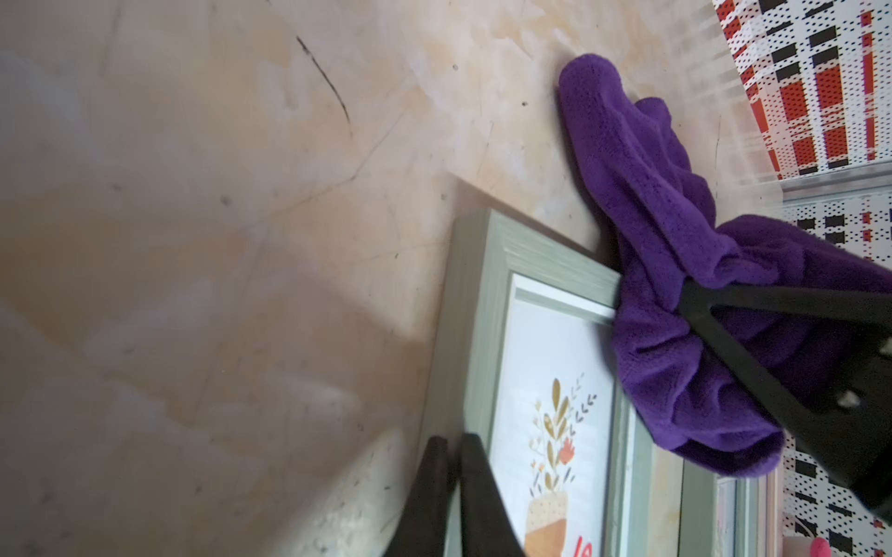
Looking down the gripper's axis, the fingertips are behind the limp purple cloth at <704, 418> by 4.0 cm.
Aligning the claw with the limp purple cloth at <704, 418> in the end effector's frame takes 12.1 cm to the right and 3.5 cm down.
